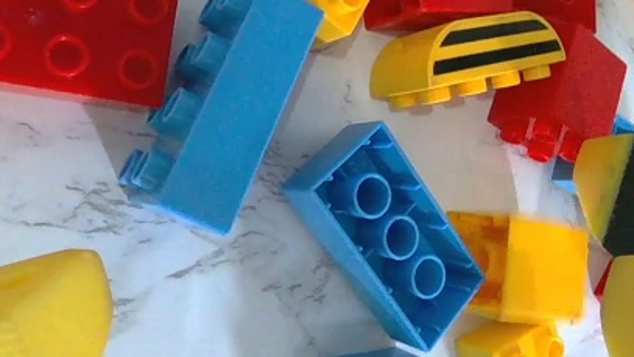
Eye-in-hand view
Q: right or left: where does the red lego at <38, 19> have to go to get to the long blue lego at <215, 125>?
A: right
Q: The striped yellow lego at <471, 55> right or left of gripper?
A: right
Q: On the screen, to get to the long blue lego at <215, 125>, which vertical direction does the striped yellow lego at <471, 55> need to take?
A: down
